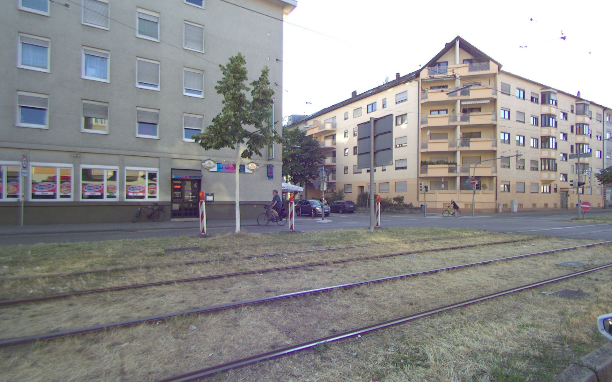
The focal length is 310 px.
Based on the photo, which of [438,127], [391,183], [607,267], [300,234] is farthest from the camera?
[391,183]

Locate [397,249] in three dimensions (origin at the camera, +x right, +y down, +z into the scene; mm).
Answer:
(2310, 1410, 8169)

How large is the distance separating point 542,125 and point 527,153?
467 cm

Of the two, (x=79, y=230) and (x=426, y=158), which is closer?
(x=79, y=230)

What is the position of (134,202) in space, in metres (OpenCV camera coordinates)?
(-9.80, 0.48, 17.64)

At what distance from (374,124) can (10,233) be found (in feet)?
48.1

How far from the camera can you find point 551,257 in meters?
7.23

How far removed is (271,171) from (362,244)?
1388 cm

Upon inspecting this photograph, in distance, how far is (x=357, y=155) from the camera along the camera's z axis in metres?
13.1

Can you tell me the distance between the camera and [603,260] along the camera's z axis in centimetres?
695

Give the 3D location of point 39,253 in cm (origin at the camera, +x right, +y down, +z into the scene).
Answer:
(-581, 125, 679)

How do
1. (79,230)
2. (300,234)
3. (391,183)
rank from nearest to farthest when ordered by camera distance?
(300,234) → (79,230) → (391,183)

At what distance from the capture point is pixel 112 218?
17118 mm

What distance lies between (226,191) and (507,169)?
1338 inches

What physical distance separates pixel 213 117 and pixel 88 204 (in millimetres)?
11836

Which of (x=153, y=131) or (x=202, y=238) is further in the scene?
(x=153, y=131)

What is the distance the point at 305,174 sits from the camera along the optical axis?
48.2 meters

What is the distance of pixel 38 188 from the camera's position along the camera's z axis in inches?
613

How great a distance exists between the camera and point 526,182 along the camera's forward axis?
39.6 metres

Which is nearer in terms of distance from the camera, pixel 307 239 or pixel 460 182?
pixel 307 239

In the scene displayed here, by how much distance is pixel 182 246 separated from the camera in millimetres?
7969

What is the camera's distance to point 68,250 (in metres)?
7.17

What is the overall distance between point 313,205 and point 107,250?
917 inches
